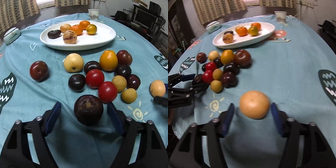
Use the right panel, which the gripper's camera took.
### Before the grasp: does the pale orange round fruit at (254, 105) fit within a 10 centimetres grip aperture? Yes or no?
yes

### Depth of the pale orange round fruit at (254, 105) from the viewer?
Its depth is about 10 centimetres.

